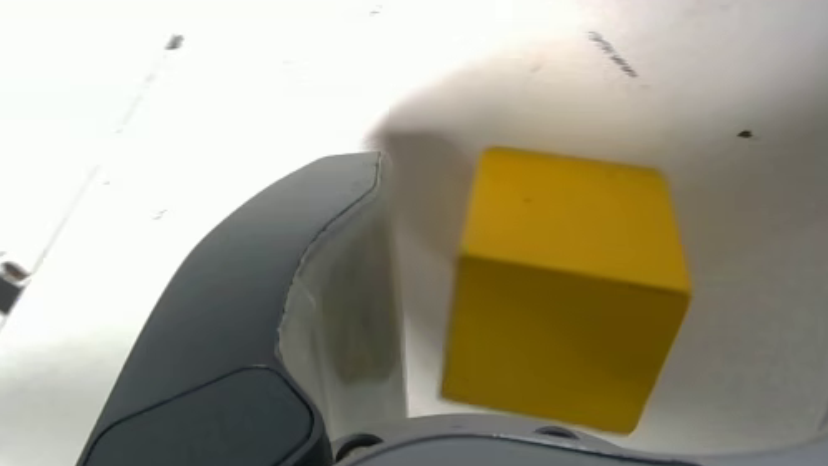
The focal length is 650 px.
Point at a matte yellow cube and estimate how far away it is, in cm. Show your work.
Position in the image: (572, 275)
Endpoints: (457, 267), (686, 311)
Span in the image = sqrt((686 - 457)**2 + (311 - 267)**2) = 233 px
Real span ~ 4.0 cm
Depth = focal length * real span / span in the image = 650 * 4.0 / 233 = 11.2 cm
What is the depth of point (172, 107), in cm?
15.9
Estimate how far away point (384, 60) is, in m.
0.140
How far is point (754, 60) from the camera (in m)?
0.123
